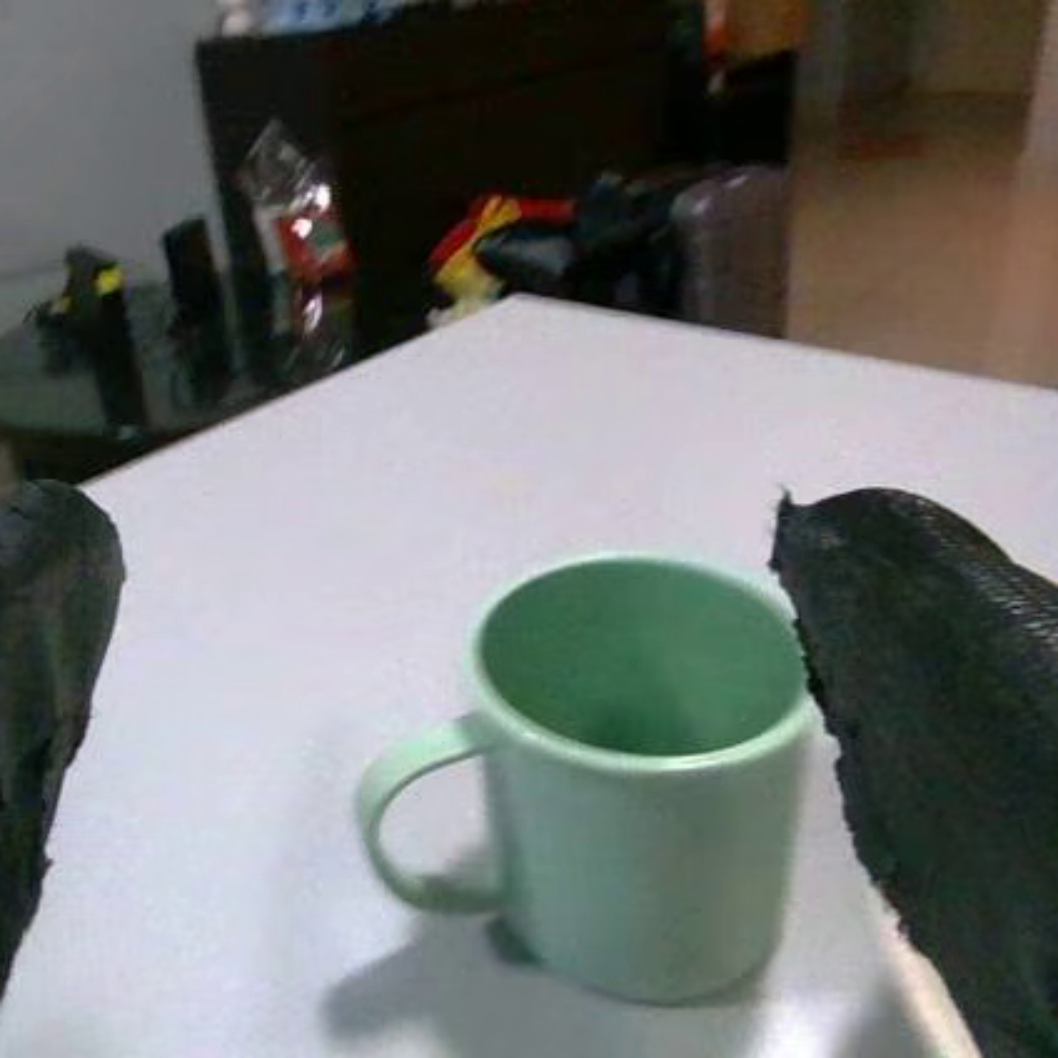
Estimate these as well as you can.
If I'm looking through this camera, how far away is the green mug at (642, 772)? 21.4 cm
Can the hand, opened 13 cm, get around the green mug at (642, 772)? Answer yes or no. yes
